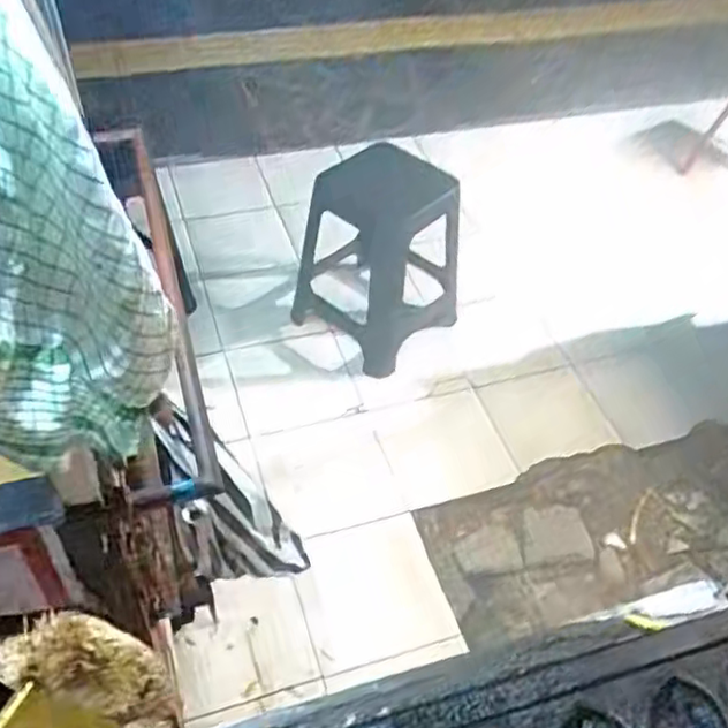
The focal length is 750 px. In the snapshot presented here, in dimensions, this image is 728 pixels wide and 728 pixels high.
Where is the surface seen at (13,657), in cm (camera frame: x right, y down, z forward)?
(-18.9, 15.8, 40.6)

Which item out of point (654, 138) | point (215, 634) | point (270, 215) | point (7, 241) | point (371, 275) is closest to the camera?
point (7, 241)

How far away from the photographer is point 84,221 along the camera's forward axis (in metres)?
0.371

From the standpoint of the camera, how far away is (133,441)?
50.1cm

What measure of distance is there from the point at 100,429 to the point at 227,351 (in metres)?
1.368

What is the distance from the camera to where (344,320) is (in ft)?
6.371

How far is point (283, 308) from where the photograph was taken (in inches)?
77.73

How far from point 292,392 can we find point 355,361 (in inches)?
7.33

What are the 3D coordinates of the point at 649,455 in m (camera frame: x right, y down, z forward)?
(0.700, 0.225, 1.848)

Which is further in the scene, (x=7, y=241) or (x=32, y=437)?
(x=32, y=437)

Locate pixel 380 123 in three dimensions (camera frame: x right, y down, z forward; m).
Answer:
(0.061, -0.871, 2.727)

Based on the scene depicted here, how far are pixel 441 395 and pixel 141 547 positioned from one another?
4.145 feet

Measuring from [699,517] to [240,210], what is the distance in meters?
1.466

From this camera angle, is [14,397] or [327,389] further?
[327,389]

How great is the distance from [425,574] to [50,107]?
4.356 ft

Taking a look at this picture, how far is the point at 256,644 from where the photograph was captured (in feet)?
4.735

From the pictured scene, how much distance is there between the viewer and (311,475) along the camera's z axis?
5.784 feet

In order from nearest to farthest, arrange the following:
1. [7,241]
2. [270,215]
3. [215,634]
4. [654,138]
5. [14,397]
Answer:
1. [7,241]
2. [14,397]
3. [215,634]
4. [270,215]
5. [654,138]

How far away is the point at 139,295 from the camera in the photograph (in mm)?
400

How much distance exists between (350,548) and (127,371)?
3.903 feet

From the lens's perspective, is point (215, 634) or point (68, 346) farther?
point (215, 634)

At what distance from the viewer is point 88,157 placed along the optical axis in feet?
1.145

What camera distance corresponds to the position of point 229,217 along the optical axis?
2.152 metres
